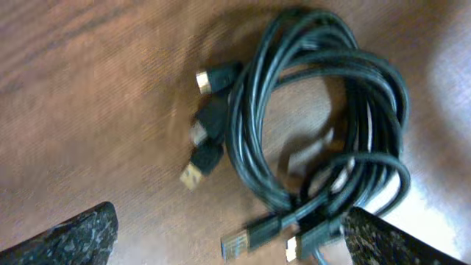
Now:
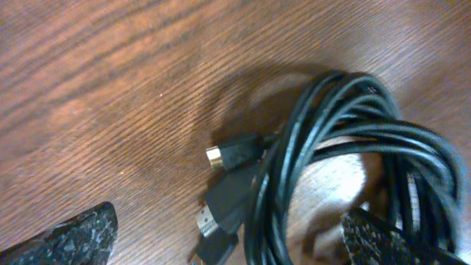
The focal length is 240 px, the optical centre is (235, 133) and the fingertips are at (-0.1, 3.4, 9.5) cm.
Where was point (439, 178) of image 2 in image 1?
[387, 97]
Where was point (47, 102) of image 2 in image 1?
[63, 34]
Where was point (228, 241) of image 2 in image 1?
[215, 151]
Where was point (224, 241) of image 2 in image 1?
[212, 150]
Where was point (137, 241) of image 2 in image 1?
[139, 154]
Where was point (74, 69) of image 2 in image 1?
[84, 6]
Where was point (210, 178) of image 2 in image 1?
[200, 102]
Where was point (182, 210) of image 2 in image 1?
[177, 128]
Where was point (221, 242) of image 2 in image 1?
[209, 151]
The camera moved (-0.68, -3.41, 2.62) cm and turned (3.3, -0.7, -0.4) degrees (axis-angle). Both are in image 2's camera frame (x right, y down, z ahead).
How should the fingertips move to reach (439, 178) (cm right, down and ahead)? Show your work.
In image 1: (387, 97)
Lens distortion: small
Corrected for the turn = (387, 97) rotated by (-3.3, 0.7, 0.4) degrees = (390, 112)
Disparity in y = 112 - 178 = -66 px
Pixels from centre = 112 - 133 = -21 px
Depth = (focal length * move down - pixels from centre * move ahead) / disparity = (240 * (-3.41) - (-21) * 2.62) / (-66) = (-818.4 - (-55.02)) / (-66) = -763.38 / (-66) = 11.6 cm
Right of the camera = (x - centre x) * depth / focal length = (439 - 235) * 11.6 / 240 = 9.9 cm
Down from the camera = (y - centre y) * depth / focal length = (178 - 133) * 11.6 / 240 = 2.2 cm
Offset = (right, down, depth) - fingertips = (9.9, 2.2, 11.6) - (-0.1, 3.4, 9.5) = (10.0, -1.2, 2.1) cm
Between the fingers? no
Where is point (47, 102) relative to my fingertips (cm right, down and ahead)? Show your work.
In image 1: (63, 34)
Lens distortion: small
Corrected for the turn = (63, 34) rotated by (-3.3, 0.7, 0.4) degrees = (72, 49)
Disparity in y = 49 - 102 = -53 px
Pixels from centre = 49 - 133 = -84 px
Depth = (focal length * move down - pixels from centre * move ahead) / disparity = (240 * (-3.41) - (-84) * 2.62) / (-53) = (-818.4 - (-220.08)) / (-53) = -598.32 / (-53) = 11.3 cm
Right of the camera: about -9.0 cm
Down from the camera: about -1.5 cm
Offset = (right, down, depth) - fingertips = (-9.0, -1.5, 11.3) - (-0.1, 3.4, 9.5) = (-8.9, -4.9, 1.8) cm
Between the fingers? no
